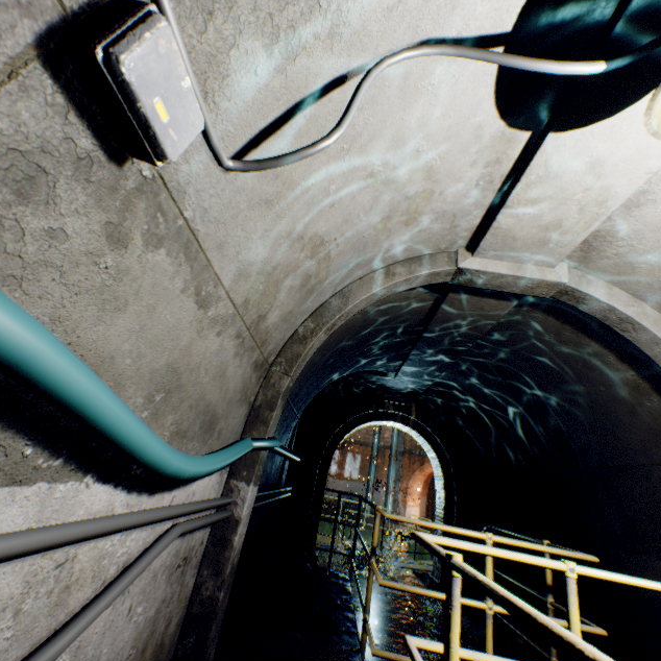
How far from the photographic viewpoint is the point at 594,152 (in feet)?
7.44

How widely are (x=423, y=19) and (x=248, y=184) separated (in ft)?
3.66

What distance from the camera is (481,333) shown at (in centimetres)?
491

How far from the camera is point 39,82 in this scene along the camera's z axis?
0.72m

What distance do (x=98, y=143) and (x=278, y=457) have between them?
4594 mm

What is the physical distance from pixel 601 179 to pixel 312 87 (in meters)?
2.26

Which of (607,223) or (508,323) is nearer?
(607,223)

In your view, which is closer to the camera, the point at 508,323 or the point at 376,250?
the point at 376,250

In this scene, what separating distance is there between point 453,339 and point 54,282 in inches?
202

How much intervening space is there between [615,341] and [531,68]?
3408 millimetres

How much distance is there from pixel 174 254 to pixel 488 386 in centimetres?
638

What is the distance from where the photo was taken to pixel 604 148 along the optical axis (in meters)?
2.23

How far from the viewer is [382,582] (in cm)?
281

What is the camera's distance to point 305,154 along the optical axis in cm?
137

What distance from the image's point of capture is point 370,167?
2172mm

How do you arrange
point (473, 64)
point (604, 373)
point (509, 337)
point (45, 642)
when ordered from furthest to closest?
point (509, 337) > point (604, 373) > point (473, 64) > point (45, 642)

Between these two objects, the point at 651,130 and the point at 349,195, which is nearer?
the point at 651,130

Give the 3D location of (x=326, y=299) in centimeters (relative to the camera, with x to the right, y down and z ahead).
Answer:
(-4, -30, 330)

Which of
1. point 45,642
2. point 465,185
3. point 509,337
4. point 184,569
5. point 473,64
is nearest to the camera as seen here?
point 45,642

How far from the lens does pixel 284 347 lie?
10.2 ft

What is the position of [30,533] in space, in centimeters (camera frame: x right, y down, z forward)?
(-79, 54, 88)

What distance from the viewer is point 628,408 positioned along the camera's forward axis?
13.2 ft

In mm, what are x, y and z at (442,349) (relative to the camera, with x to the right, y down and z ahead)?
(1914, 330, 5709)
